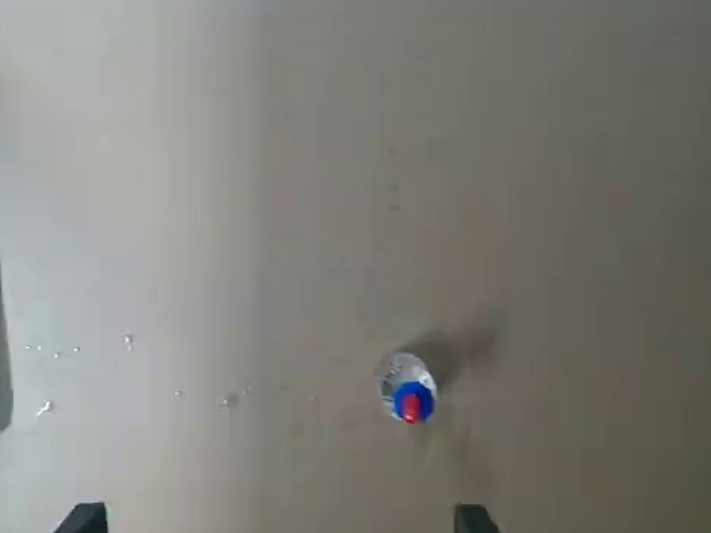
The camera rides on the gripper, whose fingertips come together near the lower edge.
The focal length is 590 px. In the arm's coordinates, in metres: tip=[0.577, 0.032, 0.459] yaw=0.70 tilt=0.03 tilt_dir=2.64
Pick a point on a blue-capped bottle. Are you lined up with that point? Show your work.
Blue-capped bottle: pixel (409, 389)
Going straight down, the gripper lands at: (316, 318)
Error right in the picture ≈ 0.082 m
Error up in the picture ≈ -0.051 m
Picture right, in the arm's axes = (cos(yaw), sin(yaw)) = (cos(0.70), sin(0.70)) = (0.765, 0.644)
Picture up, in the arm's axes = (-sin(yaw), cos(yaw)) = (-0.644, 0.765)
Move = error right × picture right + error up × picture up = 0.082 × (0.765, 0.644) + (-0.051) × (-0.644, 0.765) = (0.096, 0.014) m
Target = tip + move = (0.577, 0.032) + (0.096, 0.014) = (0.673, 0.046) m
Length of the move = √(0.096² + 0.014²) = 0.097 m
Lined up (within 0.02 m)? 0.097 ≥ 0.02, so no
